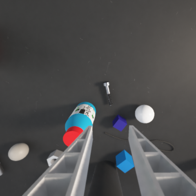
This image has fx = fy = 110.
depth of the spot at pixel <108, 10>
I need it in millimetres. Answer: The spot at pixel <108, 10> sits 200 mm from the camera.
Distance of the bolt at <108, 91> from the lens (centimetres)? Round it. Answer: The bolt at <108, 91> has a depth from the camera of 23 cm.
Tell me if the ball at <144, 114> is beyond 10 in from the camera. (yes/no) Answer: No.
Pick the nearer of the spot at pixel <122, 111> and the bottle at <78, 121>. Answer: Of the spot at pixel <122, 111> and the bottle at <78, 121>, nearest the camera position is the bottle at <78, 121>.
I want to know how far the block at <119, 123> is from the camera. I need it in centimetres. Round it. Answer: The distance from the camera to the block at <119, 123> is 24 cm.
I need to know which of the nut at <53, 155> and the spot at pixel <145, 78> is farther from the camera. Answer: Of the nut at <53, 155> and the spot at pixel <145, 78>, the one farther from the camera is the nut at <53, 155>.
